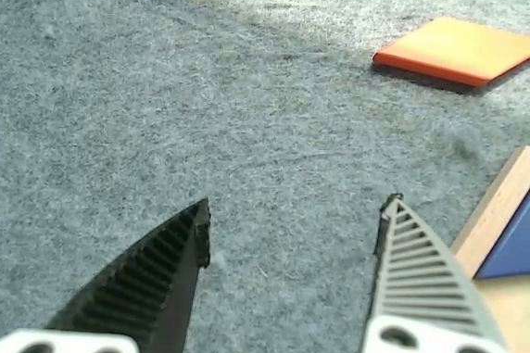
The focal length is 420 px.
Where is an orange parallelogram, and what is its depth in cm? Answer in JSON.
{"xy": [456, 48], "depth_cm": 18.0}
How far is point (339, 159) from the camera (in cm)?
17.8
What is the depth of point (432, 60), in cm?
17.8
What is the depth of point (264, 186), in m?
0.176
